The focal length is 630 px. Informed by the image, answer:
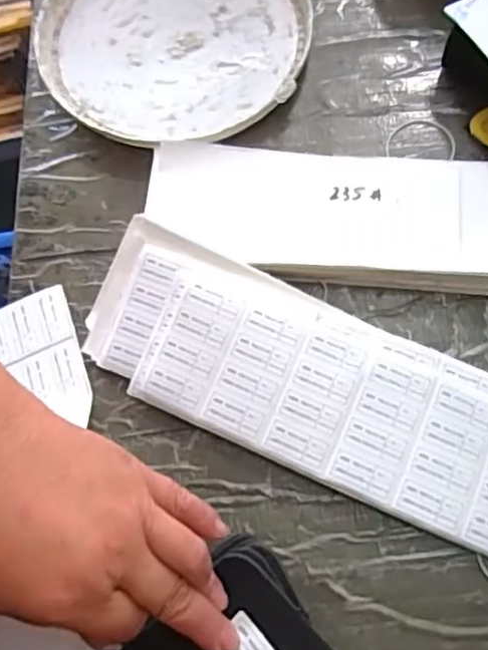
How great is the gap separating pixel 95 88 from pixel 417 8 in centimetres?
26.7

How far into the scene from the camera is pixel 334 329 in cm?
40.0

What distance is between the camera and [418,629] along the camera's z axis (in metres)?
0.370

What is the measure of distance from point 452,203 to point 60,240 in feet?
0.913

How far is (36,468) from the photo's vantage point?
0.293 meters

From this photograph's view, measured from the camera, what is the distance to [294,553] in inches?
15.37

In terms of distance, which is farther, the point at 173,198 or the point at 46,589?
the point at 173,198

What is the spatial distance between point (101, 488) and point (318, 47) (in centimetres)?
36.6

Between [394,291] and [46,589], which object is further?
[394,291]

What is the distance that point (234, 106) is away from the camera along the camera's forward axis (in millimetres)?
474

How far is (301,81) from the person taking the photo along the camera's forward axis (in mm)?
475

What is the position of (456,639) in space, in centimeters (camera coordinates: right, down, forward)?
(12.2, 17.6, 36.6)

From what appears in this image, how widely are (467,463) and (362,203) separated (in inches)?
7.12

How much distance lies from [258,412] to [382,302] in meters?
0.113

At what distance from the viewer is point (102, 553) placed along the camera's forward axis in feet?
0.945

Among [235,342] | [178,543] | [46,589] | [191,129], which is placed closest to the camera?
[46,589]

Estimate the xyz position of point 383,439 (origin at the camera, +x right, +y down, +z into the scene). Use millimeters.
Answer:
(85, 68, 382)

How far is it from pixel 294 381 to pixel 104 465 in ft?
0.426

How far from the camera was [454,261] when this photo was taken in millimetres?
393

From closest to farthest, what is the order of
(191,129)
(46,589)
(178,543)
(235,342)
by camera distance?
(46,589)
(178,543)
(235,342)
(191,129)

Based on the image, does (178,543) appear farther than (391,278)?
No

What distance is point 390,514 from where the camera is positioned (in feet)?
1.244

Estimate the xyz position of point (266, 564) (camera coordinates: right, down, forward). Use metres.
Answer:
(0.014, 0.125, 0.350)
